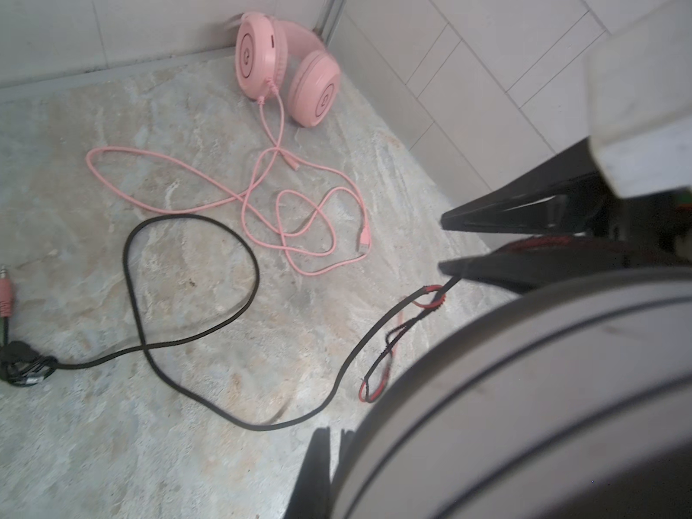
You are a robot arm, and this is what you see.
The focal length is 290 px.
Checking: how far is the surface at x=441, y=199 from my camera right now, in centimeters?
64.2cm.
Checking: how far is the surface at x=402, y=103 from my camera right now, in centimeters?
68.4cm.
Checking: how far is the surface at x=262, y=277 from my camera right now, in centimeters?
37.1cm.
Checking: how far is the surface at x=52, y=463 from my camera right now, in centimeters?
21.6cm.
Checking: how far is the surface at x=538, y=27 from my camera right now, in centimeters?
50.8cm.
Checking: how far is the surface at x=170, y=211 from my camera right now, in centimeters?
34.3cm.
